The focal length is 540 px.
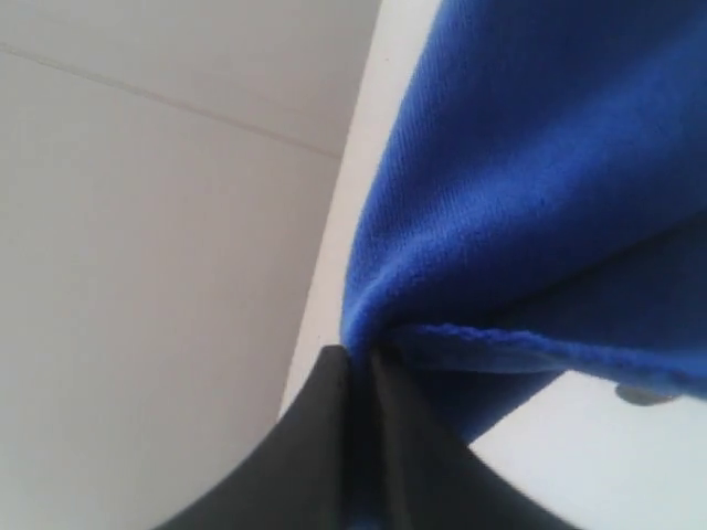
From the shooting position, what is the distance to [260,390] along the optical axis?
87.9 centimetres

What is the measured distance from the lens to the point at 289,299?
892mm

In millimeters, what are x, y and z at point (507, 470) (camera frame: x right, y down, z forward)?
(120, 178, 423)

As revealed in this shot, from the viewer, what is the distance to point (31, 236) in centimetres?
70.6

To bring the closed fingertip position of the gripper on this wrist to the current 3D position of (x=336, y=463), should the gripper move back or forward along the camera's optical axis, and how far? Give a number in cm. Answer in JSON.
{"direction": "back", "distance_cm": 4.6}

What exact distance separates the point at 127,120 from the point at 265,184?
8.65 inches

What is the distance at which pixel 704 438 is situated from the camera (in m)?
0.324

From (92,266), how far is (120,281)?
0.140ft

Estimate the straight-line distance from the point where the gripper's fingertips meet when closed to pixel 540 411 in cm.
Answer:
33.6

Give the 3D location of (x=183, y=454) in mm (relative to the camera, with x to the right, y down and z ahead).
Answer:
(-257, 327, 839)

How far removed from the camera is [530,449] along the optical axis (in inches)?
16.16

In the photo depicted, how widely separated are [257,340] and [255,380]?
64mm

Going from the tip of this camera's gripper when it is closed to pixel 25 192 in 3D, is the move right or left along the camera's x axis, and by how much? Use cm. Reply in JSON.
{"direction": "left", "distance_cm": 41.4}

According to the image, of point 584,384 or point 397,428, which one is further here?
point 584,384

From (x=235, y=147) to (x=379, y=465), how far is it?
79.1 centimetres

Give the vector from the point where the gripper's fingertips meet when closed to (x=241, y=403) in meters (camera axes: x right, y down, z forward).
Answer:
(-0.177, 0.228, 0.751)

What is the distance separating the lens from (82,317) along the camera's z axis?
74.9 centimetres

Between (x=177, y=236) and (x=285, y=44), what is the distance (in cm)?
33.5

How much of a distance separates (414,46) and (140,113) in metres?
0.387

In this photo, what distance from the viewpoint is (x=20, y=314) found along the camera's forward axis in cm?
70.8

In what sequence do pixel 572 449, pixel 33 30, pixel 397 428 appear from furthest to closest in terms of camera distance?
pixel 33 30, pixel 572 449, pixel 397 428

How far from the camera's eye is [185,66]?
76.9 cm

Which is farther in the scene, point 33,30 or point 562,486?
point 33,30

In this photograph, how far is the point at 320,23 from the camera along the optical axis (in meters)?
0.851

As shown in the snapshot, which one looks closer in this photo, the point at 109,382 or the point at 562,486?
the point at 562,486

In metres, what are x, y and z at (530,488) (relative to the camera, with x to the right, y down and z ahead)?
(0.132, 0.183, 0.405)

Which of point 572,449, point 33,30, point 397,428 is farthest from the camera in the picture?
point 33,30
